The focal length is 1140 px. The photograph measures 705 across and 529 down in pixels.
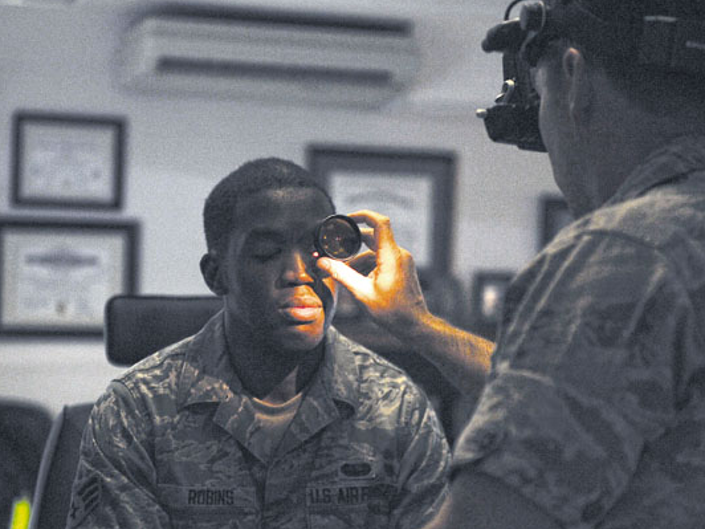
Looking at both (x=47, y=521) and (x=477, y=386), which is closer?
(x=477, y=386)

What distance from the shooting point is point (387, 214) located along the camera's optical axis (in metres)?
4.86

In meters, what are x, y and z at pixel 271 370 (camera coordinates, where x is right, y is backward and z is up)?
(-0.12, -1.68, -0.16)

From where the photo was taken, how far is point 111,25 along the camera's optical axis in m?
4.45

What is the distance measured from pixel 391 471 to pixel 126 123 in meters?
3.09

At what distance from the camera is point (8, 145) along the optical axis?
4.35 metres

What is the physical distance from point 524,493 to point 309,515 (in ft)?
2.88

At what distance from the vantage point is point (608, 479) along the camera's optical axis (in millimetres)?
763

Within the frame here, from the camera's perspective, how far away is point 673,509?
31.7 inches

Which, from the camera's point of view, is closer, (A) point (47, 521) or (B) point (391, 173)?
(A) point (47, 521)

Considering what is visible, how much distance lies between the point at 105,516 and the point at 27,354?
3.02 m

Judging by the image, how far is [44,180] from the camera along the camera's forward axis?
4381 millimetres

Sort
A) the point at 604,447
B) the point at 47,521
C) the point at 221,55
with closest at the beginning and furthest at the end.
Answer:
the point at 604,447
the point at 47,521
the point at 221,55

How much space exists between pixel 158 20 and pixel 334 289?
2710mm

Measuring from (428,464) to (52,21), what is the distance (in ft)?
10.7

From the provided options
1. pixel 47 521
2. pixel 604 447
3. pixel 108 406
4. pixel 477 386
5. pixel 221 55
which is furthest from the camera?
pixel 221 55

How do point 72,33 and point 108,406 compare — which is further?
point 72,33

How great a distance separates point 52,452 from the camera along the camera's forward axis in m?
1.99

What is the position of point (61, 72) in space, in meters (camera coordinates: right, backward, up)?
(-1.11, -4.39, 0.74)

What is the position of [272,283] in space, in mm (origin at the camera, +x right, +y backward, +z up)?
(-116, -1643, -27)

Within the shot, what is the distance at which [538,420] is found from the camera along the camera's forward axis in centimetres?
76

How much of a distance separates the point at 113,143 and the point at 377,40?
110 centimetres

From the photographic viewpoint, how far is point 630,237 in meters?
0.79
